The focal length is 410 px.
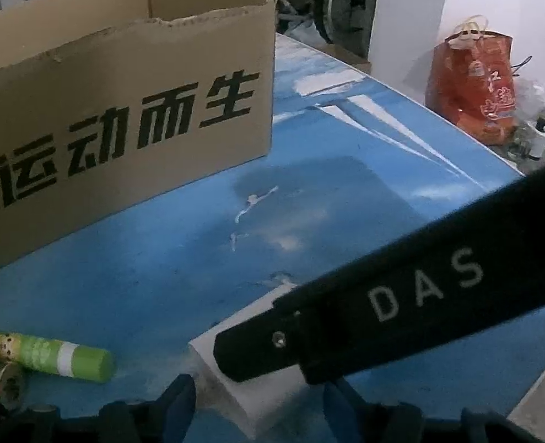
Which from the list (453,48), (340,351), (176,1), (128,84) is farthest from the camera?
(453,48)

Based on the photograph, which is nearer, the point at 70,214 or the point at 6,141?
the point at 6,141

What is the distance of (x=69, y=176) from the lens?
204mm

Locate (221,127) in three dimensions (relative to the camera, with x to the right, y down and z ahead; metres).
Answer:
(-0.031, -0.058, 0.247)

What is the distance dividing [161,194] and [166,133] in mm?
46

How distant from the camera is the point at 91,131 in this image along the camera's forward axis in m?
0.196

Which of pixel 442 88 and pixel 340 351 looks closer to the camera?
pixel 340 351

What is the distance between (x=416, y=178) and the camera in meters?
0.283

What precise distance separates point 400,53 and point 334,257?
4.321ft

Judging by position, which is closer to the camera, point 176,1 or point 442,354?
point 442,354

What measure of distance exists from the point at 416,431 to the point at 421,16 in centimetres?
139.0

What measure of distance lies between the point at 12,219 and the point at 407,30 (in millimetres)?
1375

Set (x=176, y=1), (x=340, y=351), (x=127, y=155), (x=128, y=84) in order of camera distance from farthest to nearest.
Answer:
(x=176, y=1)
(x=127, y=155)
(x=128, y=84)
(x=340, y=351)

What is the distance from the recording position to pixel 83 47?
164mm

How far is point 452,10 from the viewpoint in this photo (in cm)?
109.3

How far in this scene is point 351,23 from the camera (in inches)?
65.08

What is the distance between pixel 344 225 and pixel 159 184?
4.56 inches

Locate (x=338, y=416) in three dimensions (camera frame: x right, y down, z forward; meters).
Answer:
(0.020, 0.056, 0.109)

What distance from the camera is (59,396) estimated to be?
6.12 inches

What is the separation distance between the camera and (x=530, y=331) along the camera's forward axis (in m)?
0.191

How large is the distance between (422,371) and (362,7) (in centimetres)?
176.6

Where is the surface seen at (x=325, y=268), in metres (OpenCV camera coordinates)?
(0.029, 0.025, 0.217)

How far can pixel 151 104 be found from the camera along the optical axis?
0.208 metres
